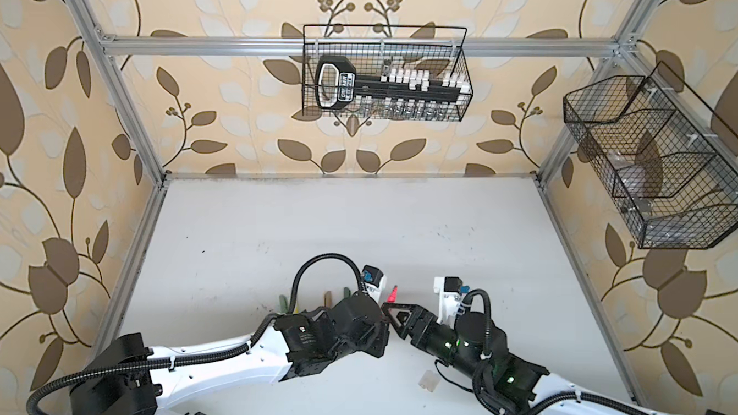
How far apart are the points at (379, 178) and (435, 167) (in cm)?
17.5
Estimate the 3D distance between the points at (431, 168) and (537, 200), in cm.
31.1
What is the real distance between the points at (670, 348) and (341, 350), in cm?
69.8
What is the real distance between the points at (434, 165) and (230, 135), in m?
0.611
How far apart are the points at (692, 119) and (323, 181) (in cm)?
83.5
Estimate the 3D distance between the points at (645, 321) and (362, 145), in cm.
79.1
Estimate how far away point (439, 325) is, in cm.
71.5
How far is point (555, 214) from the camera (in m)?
1.191
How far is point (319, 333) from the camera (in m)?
0.605
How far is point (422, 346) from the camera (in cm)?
71.2
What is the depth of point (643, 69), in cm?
85.5
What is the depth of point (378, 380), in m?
0.851
